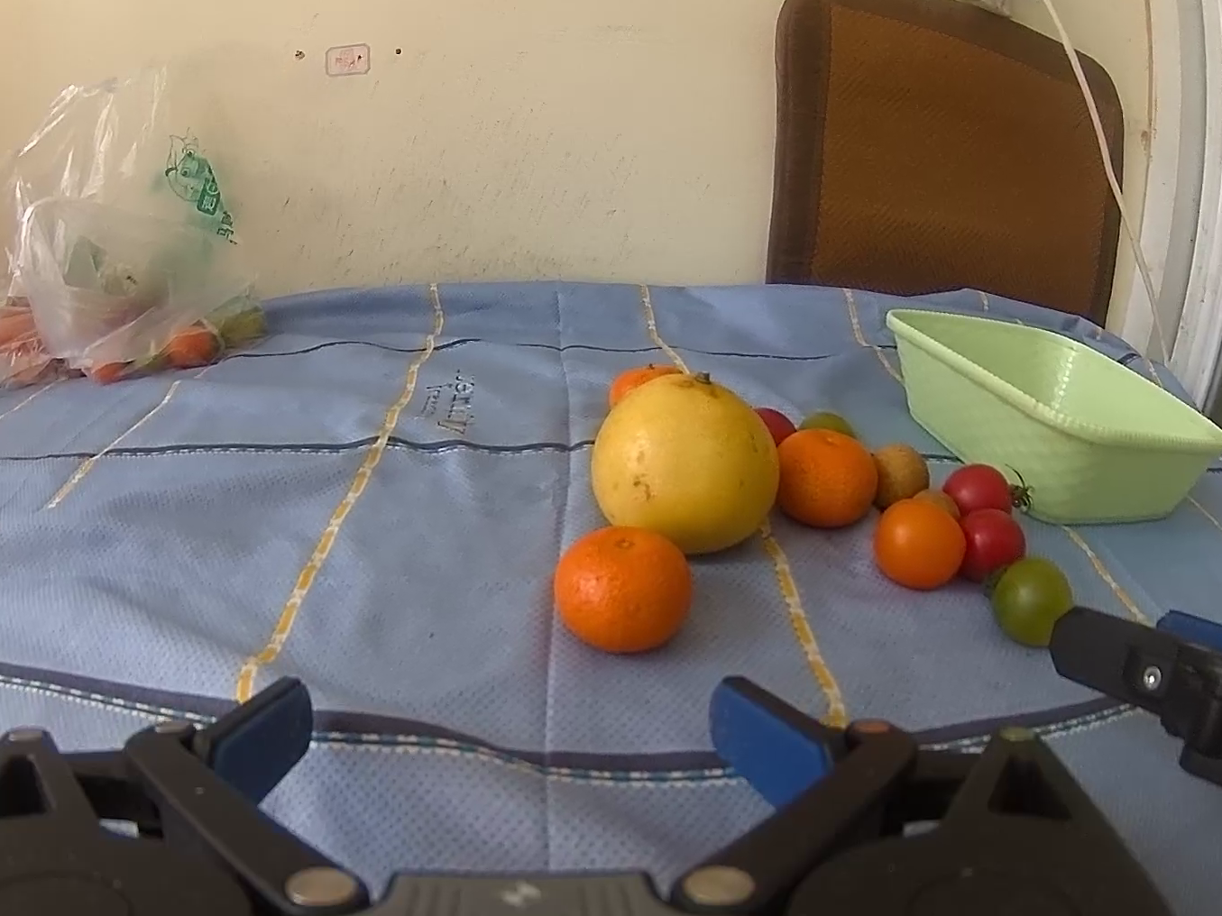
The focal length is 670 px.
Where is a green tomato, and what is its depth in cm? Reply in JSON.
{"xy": [1032, 595], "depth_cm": 16.8}
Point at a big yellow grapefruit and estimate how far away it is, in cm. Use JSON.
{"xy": [685, 461], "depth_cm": 19.8}
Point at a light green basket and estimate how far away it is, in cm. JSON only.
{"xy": [1091, 449], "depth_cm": 19.5}
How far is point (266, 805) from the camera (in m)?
0.144
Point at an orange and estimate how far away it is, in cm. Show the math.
Position in the image: (620, 583)
Opposite edges: (554, 590), (691, 590)
Size in pixels = 691 - 554 = 137 px
Physical size ~ 3.8 cm
Depth = focal length * physical size / size in pixels = 670 * 3.8 / 137 = 18.6 cm
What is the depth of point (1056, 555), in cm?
21.3
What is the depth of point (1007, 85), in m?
0.345
